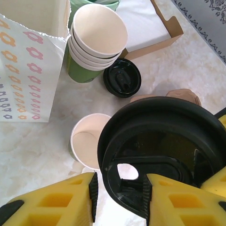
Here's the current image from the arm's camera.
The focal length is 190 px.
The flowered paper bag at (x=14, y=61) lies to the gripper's left.
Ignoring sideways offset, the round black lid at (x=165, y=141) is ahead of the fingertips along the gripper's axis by 22 mm.
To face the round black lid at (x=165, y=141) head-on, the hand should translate 26 mm to the right and 10 mm up.
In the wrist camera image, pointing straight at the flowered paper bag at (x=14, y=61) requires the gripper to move up.
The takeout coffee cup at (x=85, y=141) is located 303 mm from the end effector's fingertips.
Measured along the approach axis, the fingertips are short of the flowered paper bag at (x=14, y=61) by 105 mm.
